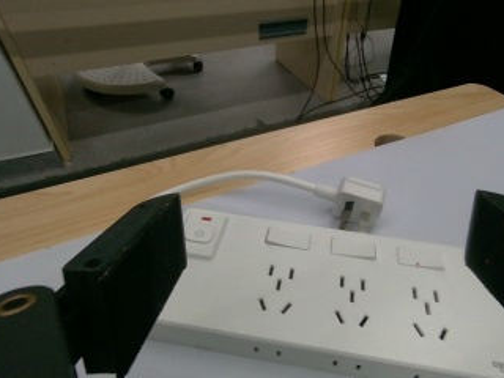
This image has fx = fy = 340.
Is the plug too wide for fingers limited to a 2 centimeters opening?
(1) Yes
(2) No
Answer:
1
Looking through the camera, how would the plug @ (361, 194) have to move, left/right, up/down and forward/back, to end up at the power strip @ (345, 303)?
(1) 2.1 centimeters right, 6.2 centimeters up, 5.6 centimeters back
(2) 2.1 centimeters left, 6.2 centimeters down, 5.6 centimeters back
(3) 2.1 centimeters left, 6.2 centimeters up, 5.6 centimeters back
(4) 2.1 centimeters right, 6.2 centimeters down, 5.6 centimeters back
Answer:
2
